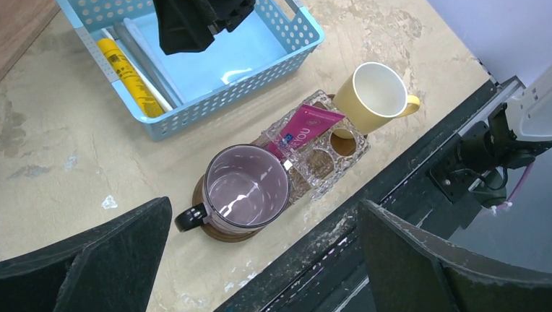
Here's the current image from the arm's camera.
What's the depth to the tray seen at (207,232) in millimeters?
391mm.
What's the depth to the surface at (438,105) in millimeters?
606mm.
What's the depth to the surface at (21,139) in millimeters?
374mm.
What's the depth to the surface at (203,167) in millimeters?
428mm.
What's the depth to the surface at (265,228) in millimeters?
426mm.
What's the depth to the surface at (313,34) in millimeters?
468mm.
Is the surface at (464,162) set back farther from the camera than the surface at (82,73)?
Yes.
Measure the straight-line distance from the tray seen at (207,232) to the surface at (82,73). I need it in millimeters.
276mm.
